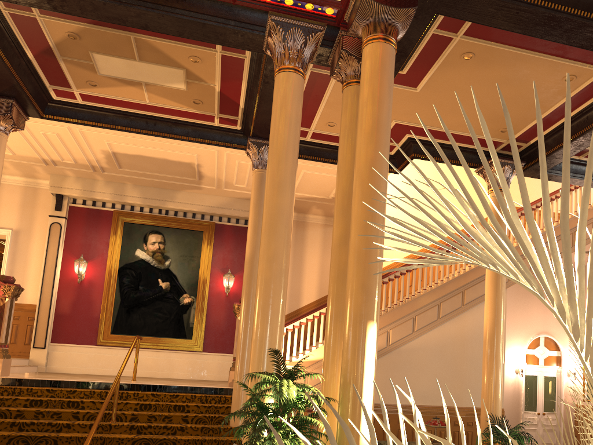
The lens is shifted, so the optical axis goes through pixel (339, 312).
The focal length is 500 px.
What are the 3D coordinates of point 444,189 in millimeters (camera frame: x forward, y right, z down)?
(15496, 3281, -3768)

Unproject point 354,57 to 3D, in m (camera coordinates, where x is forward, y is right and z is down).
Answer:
(5.87, 0.17, -2.97)

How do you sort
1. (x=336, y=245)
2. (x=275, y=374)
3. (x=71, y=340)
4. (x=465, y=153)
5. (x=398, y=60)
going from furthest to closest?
(x=71, y=340)
(x=465, y=153)
(x=398, y=60)
(x=336, y=245)
(x=275, y=374)

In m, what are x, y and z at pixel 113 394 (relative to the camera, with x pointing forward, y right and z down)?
(8.69, -3.82, 1.41)

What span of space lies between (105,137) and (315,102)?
4.72 m

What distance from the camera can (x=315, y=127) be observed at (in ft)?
29.3

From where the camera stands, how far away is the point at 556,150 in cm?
863

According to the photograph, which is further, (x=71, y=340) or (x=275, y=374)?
(x=71, y=340)

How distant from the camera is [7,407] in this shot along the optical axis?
314 inches

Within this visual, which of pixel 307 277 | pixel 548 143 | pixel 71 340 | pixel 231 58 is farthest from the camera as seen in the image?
pixel 307 277

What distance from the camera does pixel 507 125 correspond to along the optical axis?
19.7 inches

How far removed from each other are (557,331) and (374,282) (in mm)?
12960

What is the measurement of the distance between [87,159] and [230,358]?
5765 mm

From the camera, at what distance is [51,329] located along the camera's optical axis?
12.3m

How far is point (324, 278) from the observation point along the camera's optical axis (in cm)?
1430

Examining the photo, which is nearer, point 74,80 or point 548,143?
point 74,80

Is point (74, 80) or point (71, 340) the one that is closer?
point (74, 80)

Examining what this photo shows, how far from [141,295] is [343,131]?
28.5 ft

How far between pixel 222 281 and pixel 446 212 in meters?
7.06

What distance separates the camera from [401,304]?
10684 mm

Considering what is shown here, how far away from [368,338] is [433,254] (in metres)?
4.35

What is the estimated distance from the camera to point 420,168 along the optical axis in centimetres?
1538

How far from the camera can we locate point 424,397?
35.0ft
